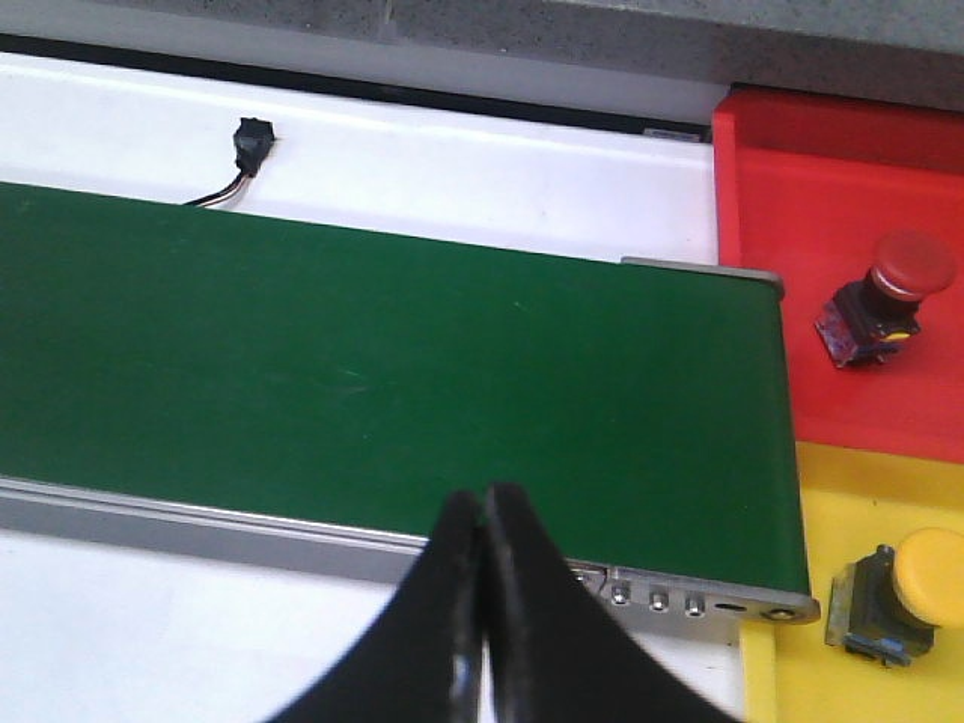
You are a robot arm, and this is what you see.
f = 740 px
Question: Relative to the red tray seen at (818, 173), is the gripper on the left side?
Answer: Yes.

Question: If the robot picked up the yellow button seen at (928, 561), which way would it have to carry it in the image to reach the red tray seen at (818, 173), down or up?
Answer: Up.

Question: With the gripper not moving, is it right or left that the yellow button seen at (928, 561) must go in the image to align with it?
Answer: Left.

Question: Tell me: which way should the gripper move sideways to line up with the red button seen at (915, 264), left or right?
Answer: Right.

